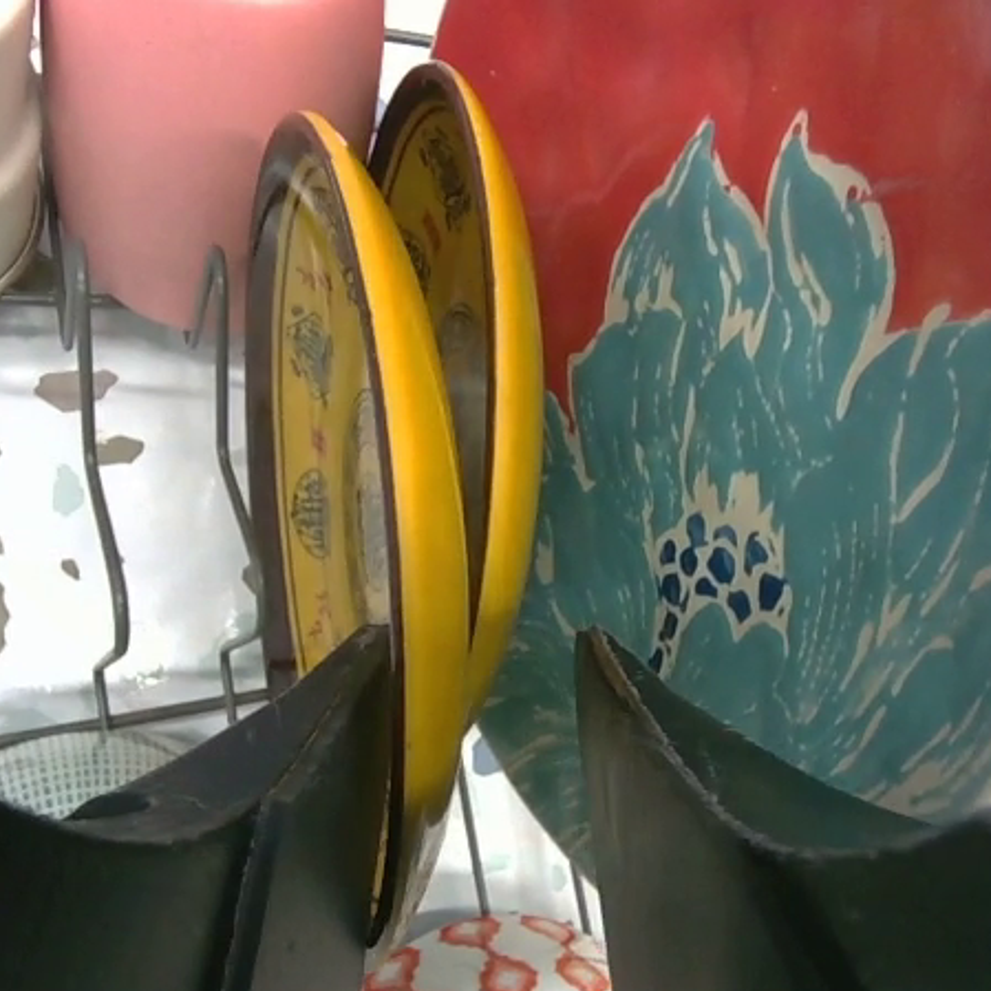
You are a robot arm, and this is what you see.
camera depth of the pink cup (cm): 16.0
lateral correction for the pink cup: left
